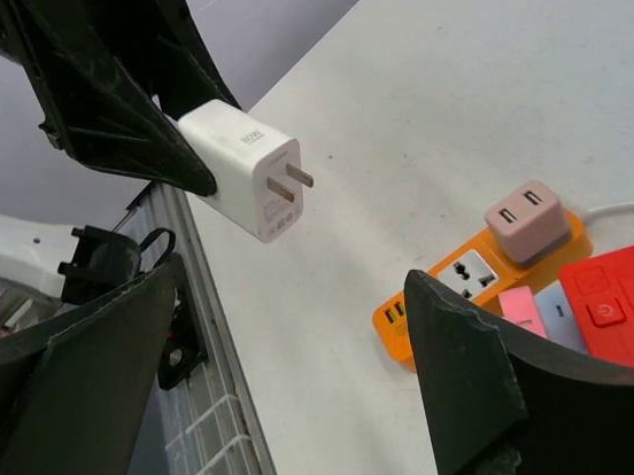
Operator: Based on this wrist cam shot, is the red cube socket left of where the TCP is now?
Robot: no
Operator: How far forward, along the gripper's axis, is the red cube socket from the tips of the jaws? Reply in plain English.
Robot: The along-axis distance from the fingertips to the red cube socket works out to 2.8cm.
